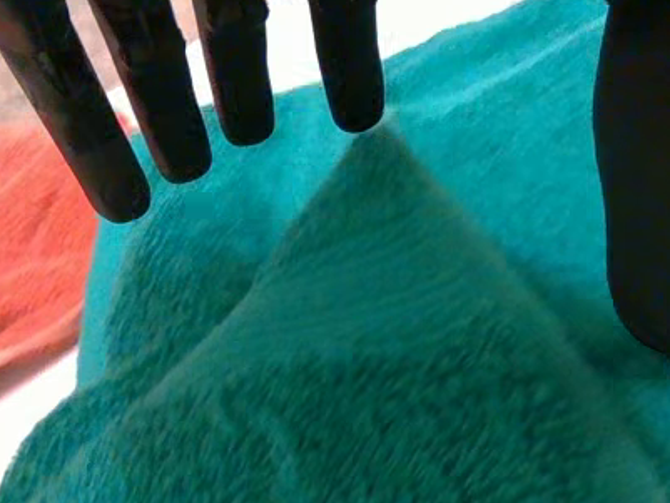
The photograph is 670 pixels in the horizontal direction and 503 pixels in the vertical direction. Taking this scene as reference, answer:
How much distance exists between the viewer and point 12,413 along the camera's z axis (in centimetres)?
20.1

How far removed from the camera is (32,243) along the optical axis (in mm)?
259

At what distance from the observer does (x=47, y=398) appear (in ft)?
0.659

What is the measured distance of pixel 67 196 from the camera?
27.1 centimetres

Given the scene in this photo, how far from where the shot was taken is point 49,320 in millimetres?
226

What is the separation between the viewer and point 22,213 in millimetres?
267

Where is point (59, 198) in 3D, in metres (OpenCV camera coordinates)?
(-0.112, -0.022, 0.271)

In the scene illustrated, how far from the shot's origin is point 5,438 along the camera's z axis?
0.634 feet

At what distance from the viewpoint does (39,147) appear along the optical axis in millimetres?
293

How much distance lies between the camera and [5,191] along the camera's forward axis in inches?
10.83
